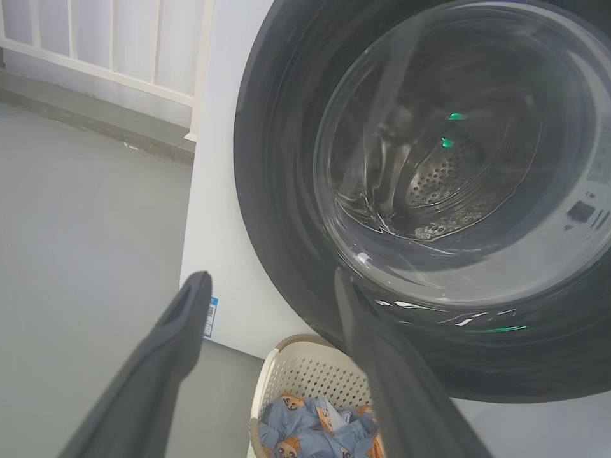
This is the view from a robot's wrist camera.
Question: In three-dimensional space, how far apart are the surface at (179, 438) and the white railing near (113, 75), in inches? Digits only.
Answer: 48.2

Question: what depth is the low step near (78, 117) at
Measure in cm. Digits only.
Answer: 109.9

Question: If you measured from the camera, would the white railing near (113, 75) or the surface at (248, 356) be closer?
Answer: surface at (248, 356)

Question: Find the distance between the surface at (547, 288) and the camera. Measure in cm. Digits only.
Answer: 41.9

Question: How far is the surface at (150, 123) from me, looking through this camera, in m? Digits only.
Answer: 1.187

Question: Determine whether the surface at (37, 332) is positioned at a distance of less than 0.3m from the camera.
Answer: Nope.

